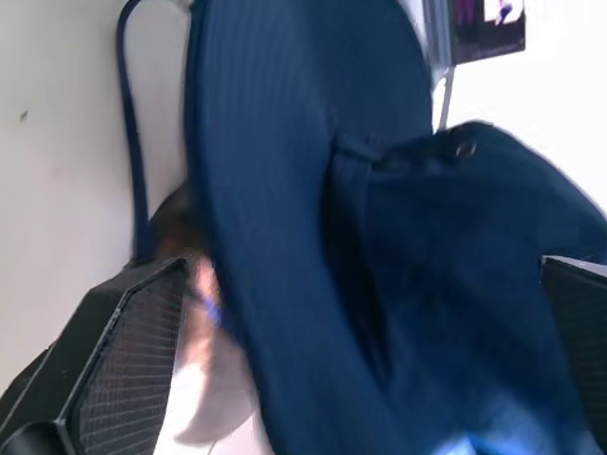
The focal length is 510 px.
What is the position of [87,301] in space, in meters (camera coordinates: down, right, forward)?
(0.011, -0.031, 0.071)

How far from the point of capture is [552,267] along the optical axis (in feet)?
0.323

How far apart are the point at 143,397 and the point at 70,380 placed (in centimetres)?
2.0

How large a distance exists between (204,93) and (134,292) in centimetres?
3.5

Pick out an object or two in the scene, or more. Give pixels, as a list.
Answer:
- cap (394, 260)

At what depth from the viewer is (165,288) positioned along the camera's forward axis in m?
0.083

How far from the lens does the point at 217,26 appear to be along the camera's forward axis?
8.8 cm

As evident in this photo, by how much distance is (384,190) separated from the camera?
151 millimetres

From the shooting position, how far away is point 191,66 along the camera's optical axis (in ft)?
0.279

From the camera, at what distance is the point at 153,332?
0.262 feet

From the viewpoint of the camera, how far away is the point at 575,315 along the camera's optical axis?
90 mm

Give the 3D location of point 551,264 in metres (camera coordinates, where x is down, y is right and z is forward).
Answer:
(0.007, 0.048, 0.099)

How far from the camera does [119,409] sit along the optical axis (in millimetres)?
66

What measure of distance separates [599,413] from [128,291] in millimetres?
79
